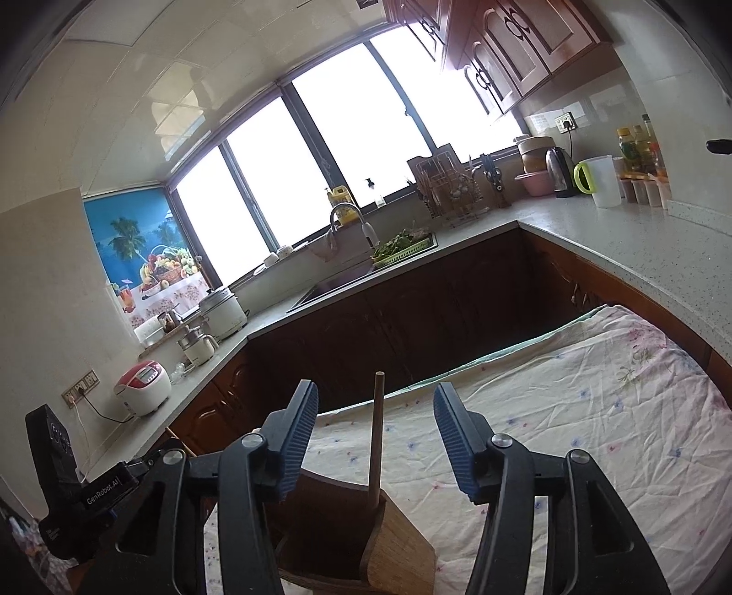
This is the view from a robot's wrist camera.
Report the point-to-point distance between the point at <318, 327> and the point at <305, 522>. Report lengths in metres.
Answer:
1.19
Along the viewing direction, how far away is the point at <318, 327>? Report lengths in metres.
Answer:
1.34
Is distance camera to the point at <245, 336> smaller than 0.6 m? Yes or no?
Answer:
No
